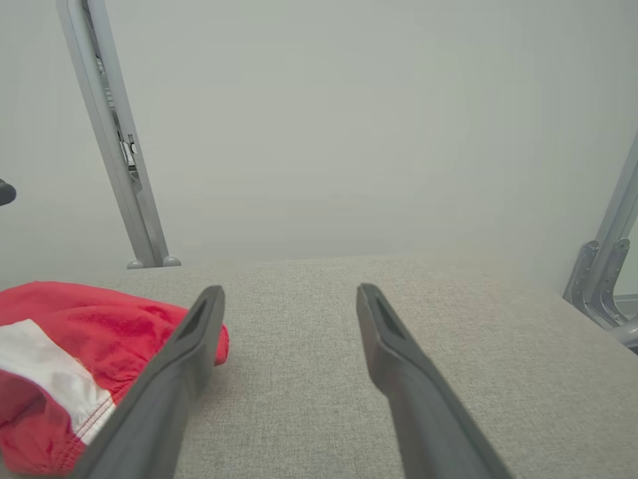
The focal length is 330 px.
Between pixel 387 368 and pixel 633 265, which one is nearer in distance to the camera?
pixel 387 368

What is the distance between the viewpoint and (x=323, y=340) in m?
0.28

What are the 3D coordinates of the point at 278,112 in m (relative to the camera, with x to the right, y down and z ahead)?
(-0.073, -0.226, 0.578)

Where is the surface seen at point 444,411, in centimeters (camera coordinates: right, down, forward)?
(2.4, 3.3, 6.5)

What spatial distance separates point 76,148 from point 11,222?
0.771 feet

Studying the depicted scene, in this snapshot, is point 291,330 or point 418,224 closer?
point 291,330

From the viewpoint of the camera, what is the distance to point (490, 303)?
1.109 feet

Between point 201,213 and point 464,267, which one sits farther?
point 201,213

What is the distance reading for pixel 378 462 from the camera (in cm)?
18.5

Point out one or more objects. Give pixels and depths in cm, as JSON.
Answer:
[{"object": "garment", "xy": [60, 326], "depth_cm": 17.2}]

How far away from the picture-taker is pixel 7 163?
21.91 inches

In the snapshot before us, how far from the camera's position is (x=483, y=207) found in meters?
0.69

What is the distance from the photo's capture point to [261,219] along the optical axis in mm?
669

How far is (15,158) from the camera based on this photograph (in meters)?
0.55

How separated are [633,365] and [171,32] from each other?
0.69 meters

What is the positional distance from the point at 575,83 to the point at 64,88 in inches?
34.78

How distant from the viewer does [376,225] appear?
0.69 metres

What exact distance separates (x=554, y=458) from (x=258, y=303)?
24.1 centimetres
